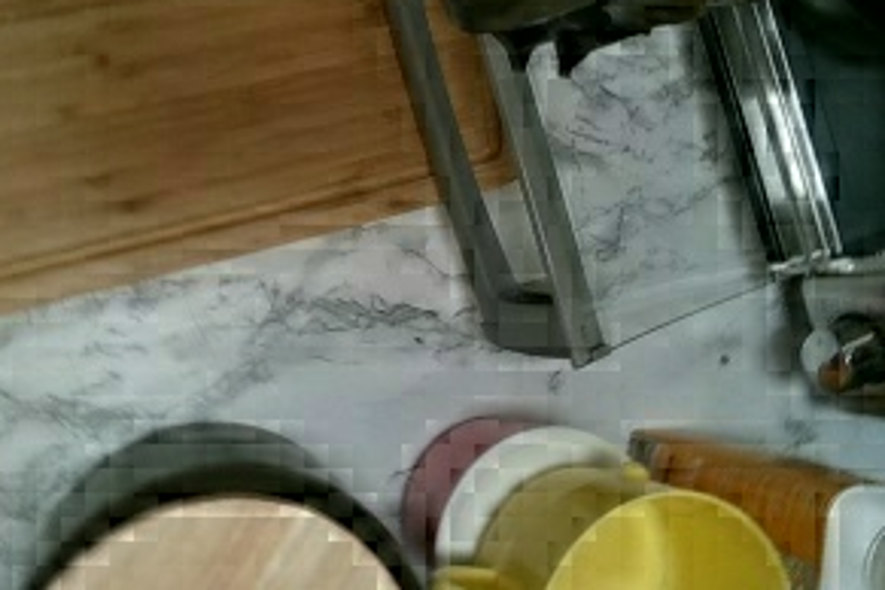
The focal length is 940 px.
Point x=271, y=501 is 15.6 cm above the work surface.
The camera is 48.8 cm above the work surface.
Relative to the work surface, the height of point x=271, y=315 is 0.0 cm.
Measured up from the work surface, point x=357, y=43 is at 1.8 cm.
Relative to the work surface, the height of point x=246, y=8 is 1.6 cm.
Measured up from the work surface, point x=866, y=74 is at 4.2 cm.
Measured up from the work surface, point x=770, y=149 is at 3.5 cm.
